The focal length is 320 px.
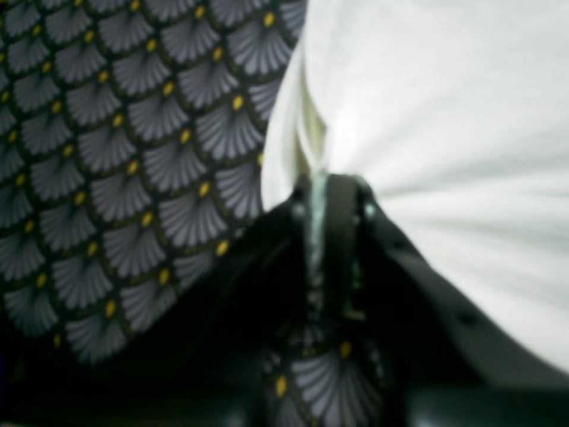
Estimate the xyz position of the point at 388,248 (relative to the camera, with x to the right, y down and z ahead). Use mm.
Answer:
(27, 9, 81)

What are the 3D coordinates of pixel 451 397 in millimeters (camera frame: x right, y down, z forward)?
(21, 23, 37)

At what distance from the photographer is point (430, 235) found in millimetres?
112

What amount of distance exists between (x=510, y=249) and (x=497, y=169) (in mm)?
30

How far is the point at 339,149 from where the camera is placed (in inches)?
4.78

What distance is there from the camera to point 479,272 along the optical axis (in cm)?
10.8

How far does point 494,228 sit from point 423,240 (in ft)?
0.085

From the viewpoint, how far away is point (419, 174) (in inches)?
4.58

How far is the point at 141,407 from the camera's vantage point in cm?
4.1

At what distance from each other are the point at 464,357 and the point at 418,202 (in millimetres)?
74

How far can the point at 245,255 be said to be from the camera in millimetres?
80

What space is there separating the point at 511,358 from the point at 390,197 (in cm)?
7.4

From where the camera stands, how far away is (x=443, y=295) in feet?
0.208

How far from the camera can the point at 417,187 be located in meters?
0.116

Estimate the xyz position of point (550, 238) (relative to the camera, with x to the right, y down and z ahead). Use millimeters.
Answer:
(94, 9, 102)

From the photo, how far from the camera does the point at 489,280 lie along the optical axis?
0.106m
